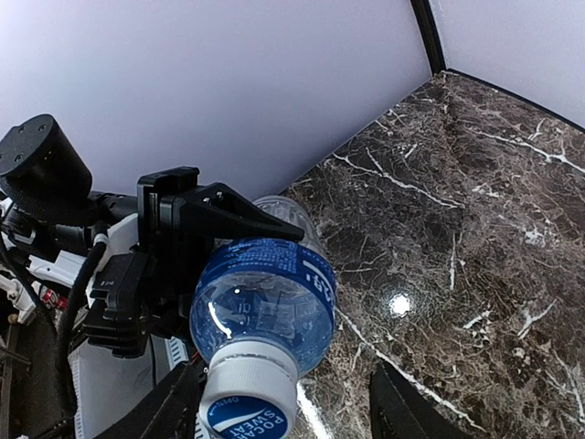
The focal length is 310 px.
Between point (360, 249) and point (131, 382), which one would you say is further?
point (131, 382)

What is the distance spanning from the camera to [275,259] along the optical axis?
13.3 cm

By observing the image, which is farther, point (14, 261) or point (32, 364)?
point (32, 364)

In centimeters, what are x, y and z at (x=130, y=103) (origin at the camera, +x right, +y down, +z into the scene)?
(-25.9, -19.5, 46.0)

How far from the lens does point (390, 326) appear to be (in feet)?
1.23

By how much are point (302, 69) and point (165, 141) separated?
0.938ft

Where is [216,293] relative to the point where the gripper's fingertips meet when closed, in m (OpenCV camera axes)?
(-0.029, -0.022, 0.032)

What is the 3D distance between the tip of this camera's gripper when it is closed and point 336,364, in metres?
0.33

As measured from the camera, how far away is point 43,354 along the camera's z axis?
216.9 cm

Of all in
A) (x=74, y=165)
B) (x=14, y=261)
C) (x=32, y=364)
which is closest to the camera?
(x=74, y=165)

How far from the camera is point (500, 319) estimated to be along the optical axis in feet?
1.00

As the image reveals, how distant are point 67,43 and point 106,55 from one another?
0.07m

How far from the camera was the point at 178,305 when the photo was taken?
188 millimetres

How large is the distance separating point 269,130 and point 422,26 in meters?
0.43

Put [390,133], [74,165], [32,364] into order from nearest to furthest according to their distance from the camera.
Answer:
[74,165] → [390,133] → [32,364]

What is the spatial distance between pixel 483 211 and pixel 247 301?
0.41 m

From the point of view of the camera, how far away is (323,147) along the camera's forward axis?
66.4 cm

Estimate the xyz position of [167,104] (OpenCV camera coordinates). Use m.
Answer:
(-0.199, -0.197, 0.487)

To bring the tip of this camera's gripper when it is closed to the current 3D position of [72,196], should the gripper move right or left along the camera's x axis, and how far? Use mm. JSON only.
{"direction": "left", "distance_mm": 142}

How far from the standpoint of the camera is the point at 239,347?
3.67 inches

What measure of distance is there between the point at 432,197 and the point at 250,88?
364mm

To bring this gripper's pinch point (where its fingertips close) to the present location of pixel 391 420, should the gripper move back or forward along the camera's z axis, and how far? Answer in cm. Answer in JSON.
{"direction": "back", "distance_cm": 3.1}

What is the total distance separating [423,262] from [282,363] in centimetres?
36.7

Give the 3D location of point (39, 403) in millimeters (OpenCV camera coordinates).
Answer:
(-2125, 1597, 1814)

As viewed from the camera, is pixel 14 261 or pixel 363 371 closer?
pixel 14 261

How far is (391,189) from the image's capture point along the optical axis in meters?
0.50

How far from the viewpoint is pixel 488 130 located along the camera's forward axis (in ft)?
1.51
